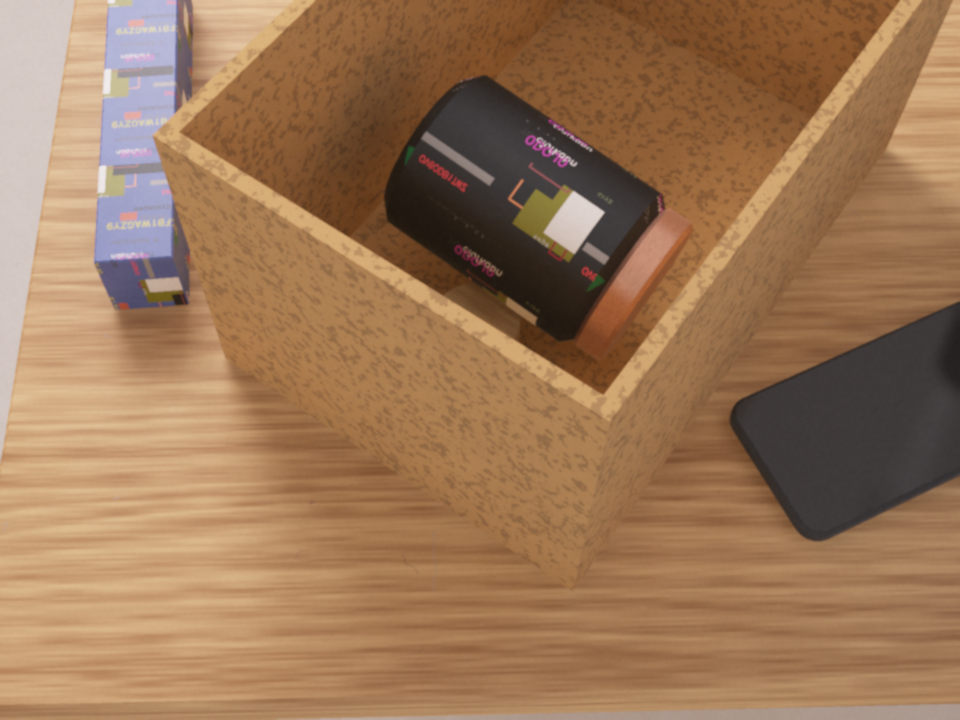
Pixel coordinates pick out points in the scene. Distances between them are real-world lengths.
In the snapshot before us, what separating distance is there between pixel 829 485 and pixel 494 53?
0.927 ft

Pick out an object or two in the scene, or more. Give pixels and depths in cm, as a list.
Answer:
- box [129,157]: 64.1 cm

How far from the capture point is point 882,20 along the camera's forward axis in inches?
24.88

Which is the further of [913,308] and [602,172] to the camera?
[913,308]

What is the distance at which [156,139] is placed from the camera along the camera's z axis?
0.490 metres

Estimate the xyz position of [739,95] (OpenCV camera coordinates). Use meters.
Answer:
(0.139, -0.142, 0.715)

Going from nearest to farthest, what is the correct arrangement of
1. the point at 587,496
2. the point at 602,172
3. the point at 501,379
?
the point at 501,379
the point at 587,496
the point at 602,172

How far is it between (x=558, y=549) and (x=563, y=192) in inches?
5.87

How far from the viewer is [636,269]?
55.3cm

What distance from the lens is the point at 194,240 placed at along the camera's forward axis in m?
0.544

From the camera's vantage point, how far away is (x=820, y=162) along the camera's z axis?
1.726 ft

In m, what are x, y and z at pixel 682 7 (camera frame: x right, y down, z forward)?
(0.108, -0.187, 0.707)

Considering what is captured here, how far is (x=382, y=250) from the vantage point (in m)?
0.665

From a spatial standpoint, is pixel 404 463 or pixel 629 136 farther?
pixel 629 136

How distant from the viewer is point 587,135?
0.701 metres

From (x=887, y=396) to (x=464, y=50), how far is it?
26.6 centimetres

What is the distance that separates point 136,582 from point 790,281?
341 millimetres

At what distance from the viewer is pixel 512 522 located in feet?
1.854
